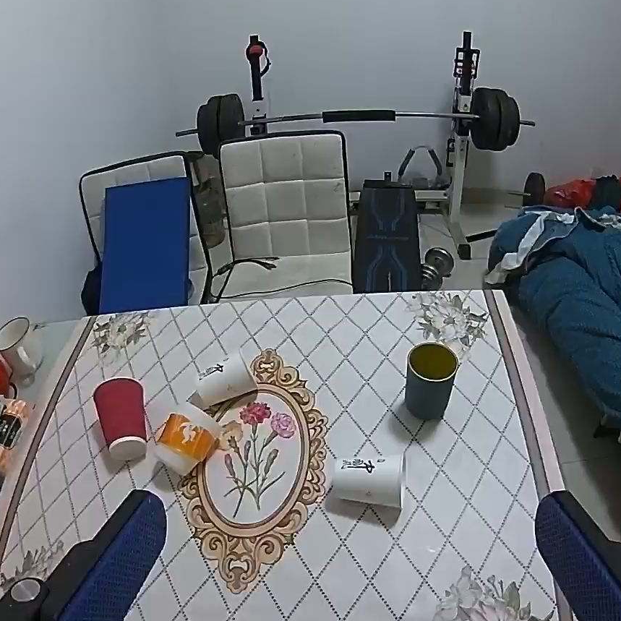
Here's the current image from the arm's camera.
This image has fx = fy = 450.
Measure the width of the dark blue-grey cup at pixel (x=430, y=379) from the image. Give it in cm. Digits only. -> 6.8
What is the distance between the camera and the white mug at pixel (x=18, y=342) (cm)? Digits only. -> 69.6
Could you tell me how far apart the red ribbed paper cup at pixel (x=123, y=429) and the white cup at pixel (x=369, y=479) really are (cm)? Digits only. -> 36.8
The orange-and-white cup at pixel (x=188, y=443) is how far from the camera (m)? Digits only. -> 0.582
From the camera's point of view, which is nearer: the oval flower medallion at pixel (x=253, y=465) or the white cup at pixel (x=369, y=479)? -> white cup
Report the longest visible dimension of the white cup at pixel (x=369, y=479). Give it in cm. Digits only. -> 9.2
